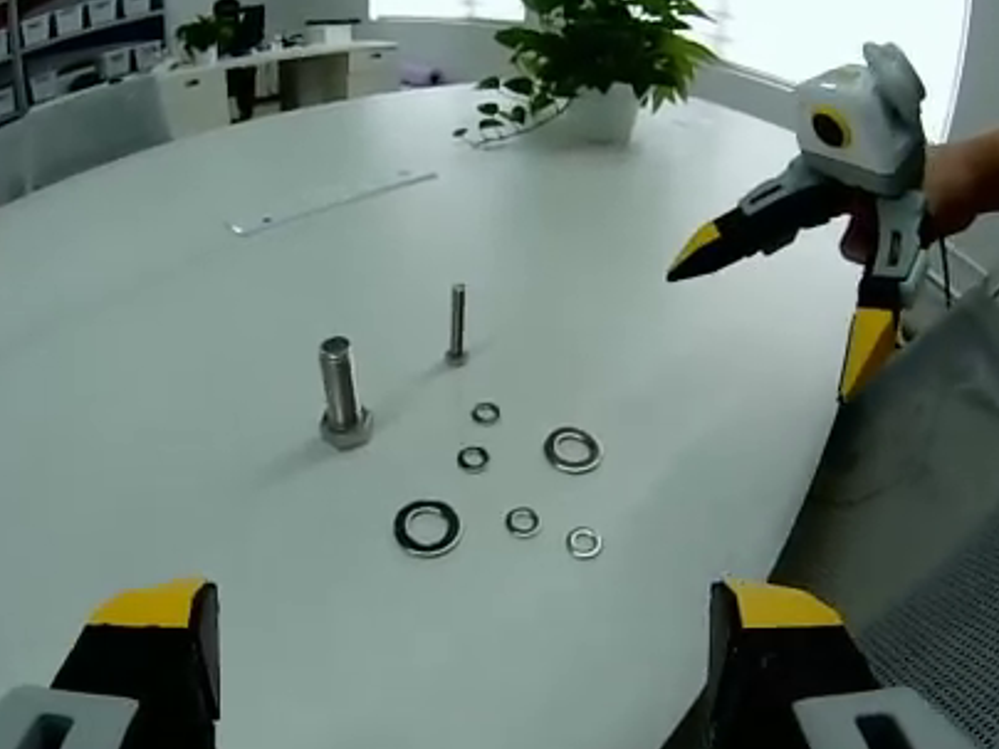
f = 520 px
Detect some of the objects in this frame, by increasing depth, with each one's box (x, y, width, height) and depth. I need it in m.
1. metal bolt: [319, 336, 54, 114], 0.307 m
2. green potted plant: [176, 15, 47, 49], 2.357 m
3. white storage bin: [54, 5, 30, 32], 2.636 m
4. white storage bin: [30, 72, 32, 32], 2.670 m

